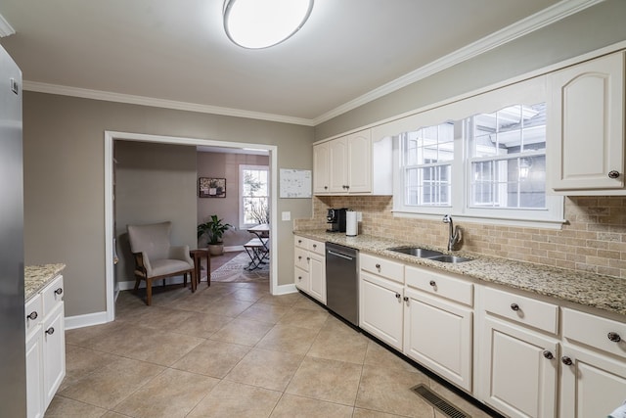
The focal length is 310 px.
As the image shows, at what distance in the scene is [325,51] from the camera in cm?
238

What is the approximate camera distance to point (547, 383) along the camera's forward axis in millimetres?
1560

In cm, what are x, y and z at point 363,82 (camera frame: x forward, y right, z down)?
(304, 50, -125)

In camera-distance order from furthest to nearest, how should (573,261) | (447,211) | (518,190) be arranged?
(447,211)
(518,190)
(573,261)

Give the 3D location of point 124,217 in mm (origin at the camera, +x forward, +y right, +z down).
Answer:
(4637, -2855, 133)

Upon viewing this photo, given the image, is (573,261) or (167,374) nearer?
(573,261)

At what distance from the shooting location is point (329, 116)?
411 cm

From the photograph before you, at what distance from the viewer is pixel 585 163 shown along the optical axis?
163 cm

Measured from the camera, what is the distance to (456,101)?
7.91ft

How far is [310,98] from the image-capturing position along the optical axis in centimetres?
351

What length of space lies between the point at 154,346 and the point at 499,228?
3143 mm

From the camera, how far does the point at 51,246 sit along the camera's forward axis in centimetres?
315

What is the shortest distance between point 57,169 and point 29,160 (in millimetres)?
231

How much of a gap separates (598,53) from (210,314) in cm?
390

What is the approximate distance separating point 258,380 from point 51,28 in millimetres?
2860

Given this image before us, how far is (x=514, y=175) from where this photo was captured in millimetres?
2385

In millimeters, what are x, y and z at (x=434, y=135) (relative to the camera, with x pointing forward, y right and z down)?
(3061, 1219, -734)

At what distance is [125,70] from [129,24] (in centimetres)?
86

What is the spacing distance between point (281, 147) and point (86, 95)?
224 cm

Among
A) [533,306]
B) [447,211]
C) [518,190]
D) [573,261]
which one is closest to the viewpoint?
[533,306]

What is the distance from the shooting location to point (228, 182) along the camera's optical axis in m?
7.85

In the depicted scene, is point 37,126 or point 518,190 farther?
point 37,126
